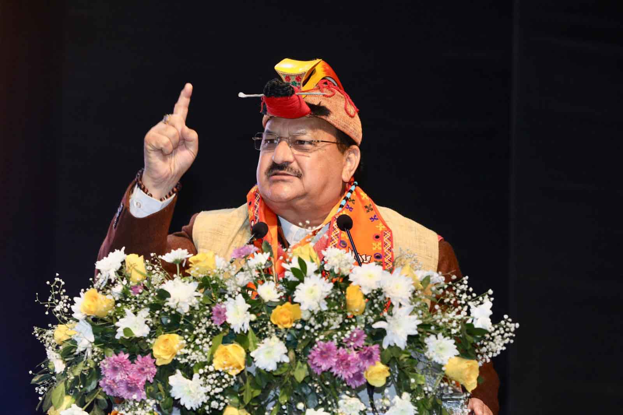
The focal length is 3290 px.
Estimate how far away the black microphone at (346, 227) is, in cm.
552.8
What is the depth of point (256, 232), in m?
5.48
